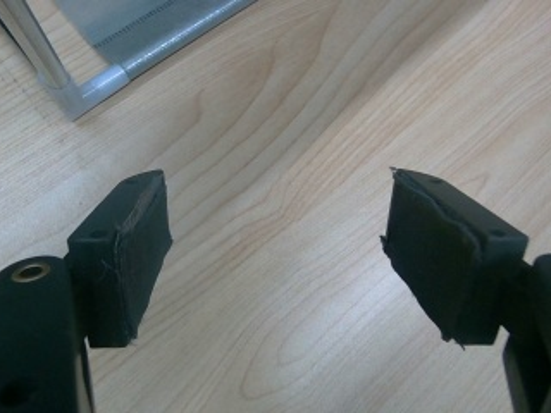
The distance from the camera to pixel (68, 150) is 17.7 cm.
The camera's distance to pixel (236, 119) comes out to 19.6 cm.
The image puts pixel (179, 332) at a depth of 16.6 cm.
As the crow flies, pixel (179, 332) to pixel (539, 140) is 22.9 cm.
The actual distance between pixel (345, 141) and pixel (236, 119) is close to 6.0 cm.
